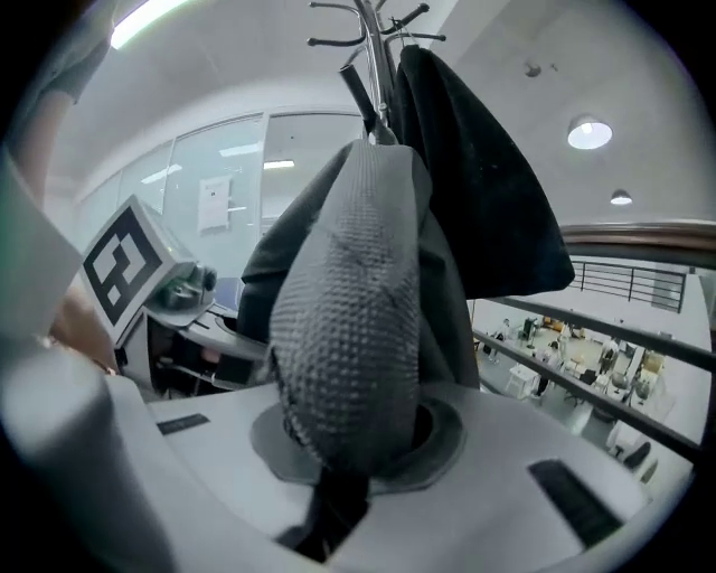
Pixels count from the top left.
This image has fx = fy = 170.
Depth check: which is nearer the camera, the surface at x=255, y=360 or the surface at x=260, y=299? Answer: surface at x=255, y=360
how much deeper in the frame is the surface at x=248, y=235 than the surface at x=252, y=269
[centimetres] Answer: 110.1
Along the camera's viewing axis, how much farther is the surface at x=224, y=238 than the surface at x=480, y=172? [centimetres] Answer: 106.5
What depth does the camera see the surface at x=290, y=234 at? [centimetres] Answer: 10.4
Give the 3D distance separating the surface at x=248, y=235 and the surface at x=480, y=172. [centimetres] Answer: 155.1
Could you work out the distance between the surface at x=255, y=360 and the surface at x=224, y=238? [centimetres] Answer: 158.4
